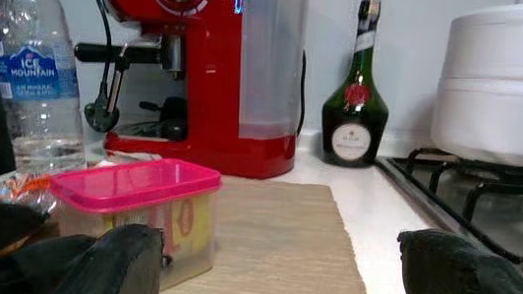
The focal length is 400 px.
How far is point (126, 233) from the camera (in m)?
0.086
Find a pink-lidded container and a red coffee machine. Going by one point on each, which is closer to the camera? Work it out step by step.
Pink-lidded container: pixel (167, 194), depth ≈ 21.9 cm
Red coffee machine: pixel (224, 28), depth ≈ 46.3 cm
Compare the depths: 21.9 < 46.3
Answer: pink-lidded container
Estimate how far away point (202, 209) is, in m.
0.244
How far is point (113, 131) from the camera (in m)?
0.573
